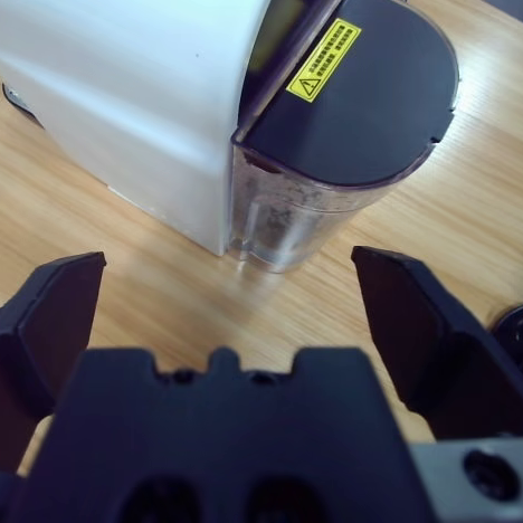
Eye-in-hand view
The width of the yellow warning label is 12 mm.
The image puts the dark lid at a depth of 136 mm.
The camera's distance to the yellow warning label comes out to 140 mm.
